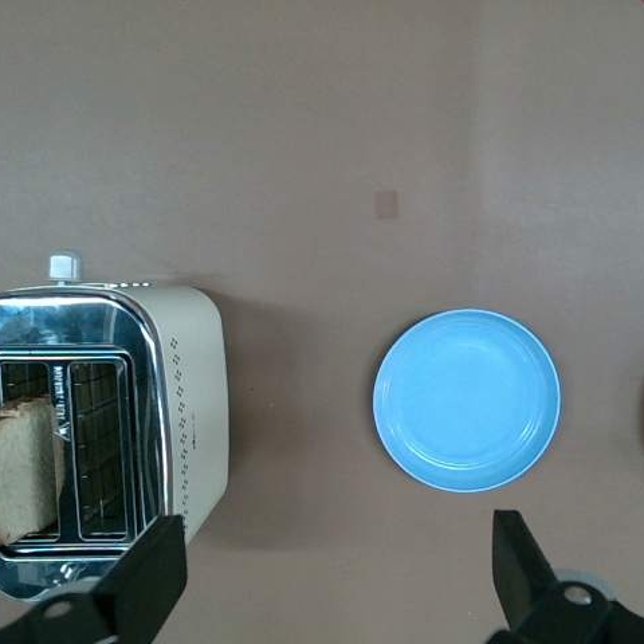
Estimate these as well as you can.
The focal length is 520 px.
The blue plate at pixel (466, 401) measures 20 cm across.
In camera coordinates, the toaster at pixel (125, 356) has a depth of 38 cm.
